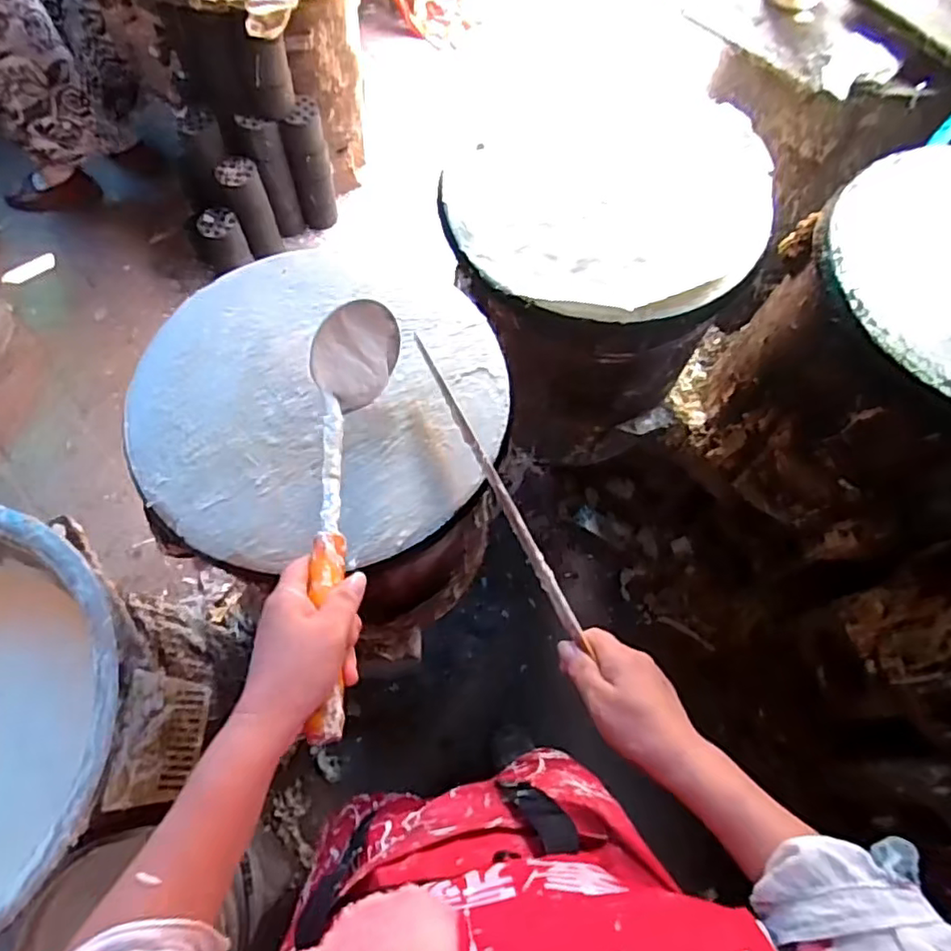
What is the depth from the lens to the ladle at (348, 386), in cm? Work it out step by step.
Edges: (370, 299), (306, 739)
Physical span across the view ≈ 35.6 cm
Span in pixels = sqrt((370 - 306)^2 + (739 - 299)^2) = 445 px
Focal length ≈ 630 px
Depth = focal length * physical span / span in pixels = 630 * 35.6 / 445 = 50.4 cm
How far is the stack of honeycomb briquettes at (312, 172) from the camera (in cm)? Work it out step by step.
Edges: (296, 98), (327, 229)
Physical span across the view ≈ 34.5 cm
Span in pixels = sqrt((327 - 296)^2 + (229 - 98)^2) = 135 px
Depth = focal length * physical span / span in pixels = 630 * 34.5 / 135 = 161.0 cm
